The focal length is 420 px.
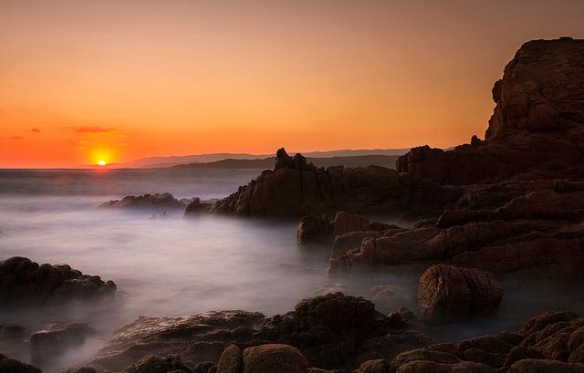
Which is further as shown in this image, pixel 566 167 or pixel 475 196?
pixel 566 167

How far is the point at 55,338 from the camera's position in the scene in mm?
7917

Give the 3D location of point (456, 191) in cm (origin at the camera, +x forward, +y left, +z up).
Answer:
(2359, -927, -33)

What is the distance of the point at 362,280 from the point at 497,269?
336 centimetres

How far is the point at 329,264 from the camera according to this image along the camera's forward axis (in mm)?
12750

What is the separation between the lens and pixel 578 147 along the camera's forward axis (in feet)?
84.9

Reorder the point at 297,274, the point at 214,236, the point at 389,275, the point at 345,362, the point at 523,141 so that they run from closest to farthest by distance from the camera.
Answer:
the point at 345,362, the point at 389,275, the point at 297,274, the point at 214,236, the point at 523,141

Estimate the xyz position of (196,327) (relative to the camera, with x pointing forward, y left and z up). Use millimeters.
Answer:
(8054, 1858, -2760)

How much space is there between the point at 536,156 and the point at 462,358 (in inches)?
1002

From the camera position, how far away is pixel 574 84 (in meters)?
29.8

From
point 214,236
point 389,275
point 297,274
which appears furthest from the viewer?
point 214,236

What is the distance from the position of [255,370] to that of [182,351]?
3546 millimetres

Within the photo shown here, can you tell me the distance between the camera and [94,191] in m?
65.8

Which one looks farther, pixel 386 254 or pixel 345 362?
pixel 386 254

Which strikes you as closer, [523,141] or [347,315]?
[347,315]

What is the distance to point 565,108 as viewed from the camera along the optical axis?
28894 mm

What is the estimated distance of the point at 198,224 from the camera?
2627cm

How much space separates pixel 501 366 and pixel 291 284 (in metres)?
8.45

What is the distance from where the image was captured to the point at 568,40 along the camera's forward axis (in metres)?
31.4

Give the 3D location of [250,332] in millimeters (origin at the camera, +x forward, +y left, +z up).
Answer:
(7552, 759, -2673)

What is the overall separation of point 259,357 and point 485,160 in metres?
26.1

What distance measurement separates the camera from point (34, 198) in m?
55.2

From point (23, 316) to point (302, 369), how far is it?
8.27 meters
